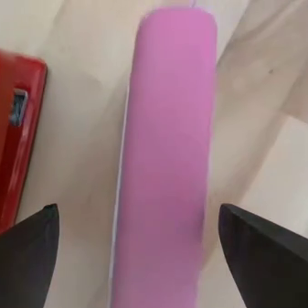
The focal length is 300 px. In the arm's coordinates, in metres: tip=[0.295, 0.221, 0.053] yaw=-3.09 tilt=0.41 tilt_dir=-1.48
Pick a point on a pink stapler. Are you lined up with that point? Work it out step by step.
Pink stapler: at (166, 157)
Going straight down, the gripper lands at: (143, 216)
Error right in the picture ≈ 0.007 m
Error up in the picture ≈ 0.021 m
Picture right, in the arm's axes = (cos(yaw), sin(yaw)) = (cos(-3.09), sin(-3.09)) = (-0.999, -0.052)
Picture up, in the arm's axes = (-sin(yaw), cos(yaw)) = (0.052, -0.999)
Move = error right × picture right + error up × picture up = 0.007 × (-0.999, -0.052) + 0.021 × (0.052, -0.999) = (-0.006, -0.021) m
Target = tip + move = (0.295, 0.221) + (-0.006, -0.021) = (0.289, 0.200) m
Length of the move = √((-0.006)² + (-0.021)²) = 0.022 m
Lined up (within 0.02 m)? 0.022 ≥ 0.02, so no
